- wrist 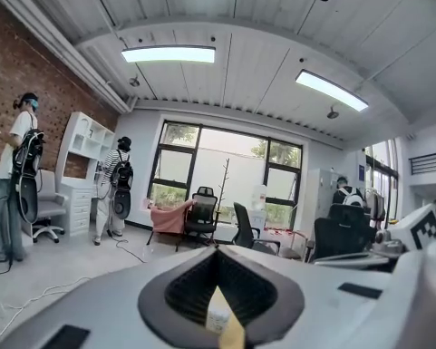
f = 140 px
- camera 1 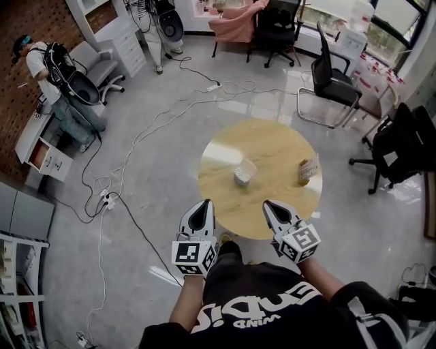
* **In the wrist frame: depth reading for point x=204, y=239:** 242 cm
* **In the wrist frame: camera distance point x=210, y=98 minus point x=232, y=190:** -42 cm
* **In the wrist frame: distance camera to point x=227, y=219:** 301 cm
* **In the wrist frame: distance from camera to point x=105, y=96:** 213 cm
